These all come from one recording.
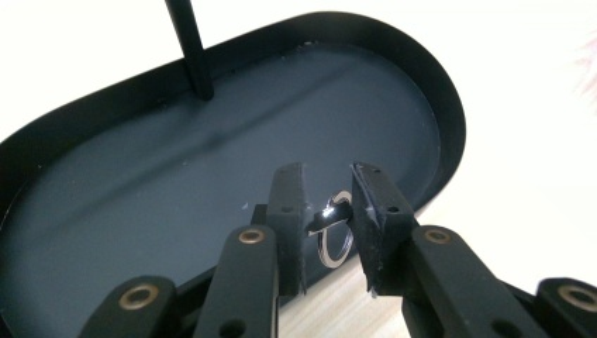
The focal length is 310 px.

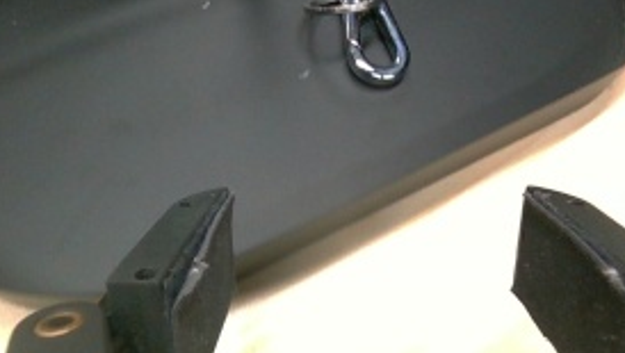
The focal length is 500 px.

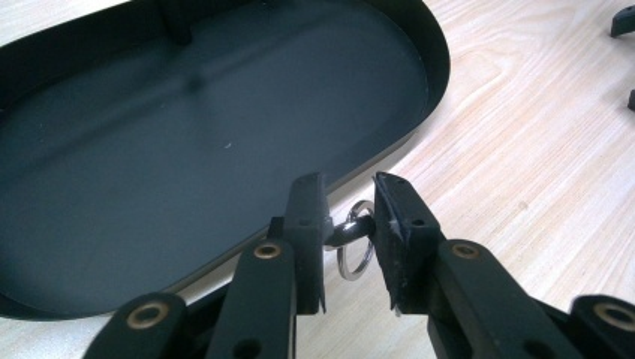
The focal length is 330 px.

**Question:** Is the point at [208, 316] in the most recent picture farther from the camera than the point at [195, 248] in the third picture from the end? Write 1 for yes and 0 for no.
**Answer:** 0

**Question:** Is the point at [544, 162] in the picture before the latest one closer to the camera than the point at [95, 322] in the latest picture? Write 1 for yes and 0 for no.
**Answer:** 0

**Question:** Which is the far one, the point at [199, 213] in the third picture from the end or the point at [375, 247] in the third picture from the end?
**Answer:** point at [199, 213] in the third picture from the end

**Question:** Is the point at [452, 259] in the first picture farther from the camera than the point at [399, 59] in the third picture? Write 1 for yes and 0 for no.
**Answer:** 0

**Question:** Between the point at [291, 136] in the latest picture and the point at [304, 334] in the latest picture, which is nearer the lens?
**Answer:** point at [304, 334] in the latest picture

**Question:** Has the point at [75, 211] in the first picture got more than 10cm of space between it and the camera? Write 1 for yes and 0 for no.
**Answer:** 1

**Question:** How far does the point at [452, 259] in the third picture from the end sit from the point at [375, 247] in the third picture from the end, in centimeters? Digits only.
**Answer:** 2.1

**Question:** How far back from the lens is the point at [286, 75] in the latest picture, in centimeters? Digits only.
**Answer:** 22.0

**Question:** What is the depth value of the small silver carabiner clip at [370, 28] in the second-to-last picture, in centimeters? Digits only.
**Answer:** 19.8

